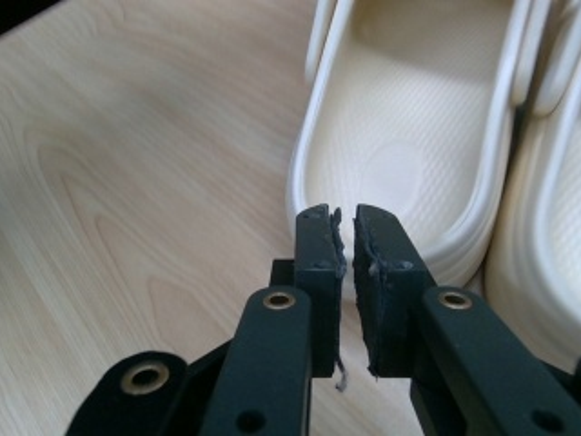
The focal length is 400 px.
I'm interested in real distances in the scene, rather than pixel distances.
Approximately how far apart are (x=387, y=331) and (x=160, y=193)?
185mm

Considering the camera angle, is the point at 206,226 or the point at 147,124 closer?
the point at 206,226

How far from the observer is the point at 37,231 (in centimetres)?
23.5

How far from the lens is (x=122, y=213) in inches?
9.03

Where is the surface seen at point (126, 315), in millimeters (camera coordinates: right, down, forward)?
(-79, 47, 195)

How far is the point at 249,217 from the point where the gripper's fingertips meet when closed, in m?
0.105

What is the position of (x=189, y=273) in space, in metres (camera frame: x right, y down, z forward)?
(-0.050, 0.028, 0.200)

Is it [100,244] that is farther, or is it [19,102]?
[19,102]

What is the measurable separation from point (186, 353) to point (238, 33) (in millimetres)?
237

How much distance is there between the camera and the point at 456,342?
5.9 cm

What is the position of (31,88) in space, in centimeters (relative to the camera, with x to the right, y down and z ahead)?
(-20.2, -10.2, 31.8)

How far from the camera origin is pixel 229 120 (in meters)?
0.253

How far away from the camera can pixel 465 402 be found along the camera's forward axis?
53mm

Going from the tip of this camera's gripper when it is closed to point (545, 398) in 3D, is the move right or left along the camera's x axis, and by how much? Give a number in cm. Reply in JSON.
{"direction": "right", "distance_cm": 1.7}

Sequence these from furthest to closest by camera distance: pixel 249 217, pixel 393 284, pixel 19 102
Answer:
1. pixel 19 102
2. pixel 249 217
3. pixel 393 284

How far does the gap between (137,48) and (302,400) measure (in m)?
0.336

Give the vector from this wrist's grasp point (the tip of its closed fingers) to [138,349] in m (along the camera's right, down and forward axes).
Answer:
(-0.084, 0.054, 0.072)

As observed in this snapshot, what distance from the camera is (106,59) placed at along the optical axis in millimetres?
319

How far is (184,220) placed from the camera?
218mm

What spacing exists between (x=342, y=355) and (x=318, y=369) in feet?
0.306

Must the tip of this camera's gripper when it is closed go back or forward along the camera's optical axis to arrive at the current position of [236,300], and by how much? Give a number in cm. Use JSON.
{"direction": "forward", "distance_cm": 7.5}

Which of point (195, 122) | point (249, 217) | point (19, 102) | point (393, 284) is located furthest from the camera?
point (19, 102)

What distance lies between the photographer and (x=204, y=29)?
315mm

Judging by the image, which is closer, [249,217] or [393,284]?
[393,284]

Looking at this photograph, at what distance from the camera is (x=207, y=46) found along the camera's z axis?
302mm

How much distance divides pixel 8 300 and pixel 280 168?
0.159 meters

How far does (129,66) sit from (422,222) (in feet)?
0.836
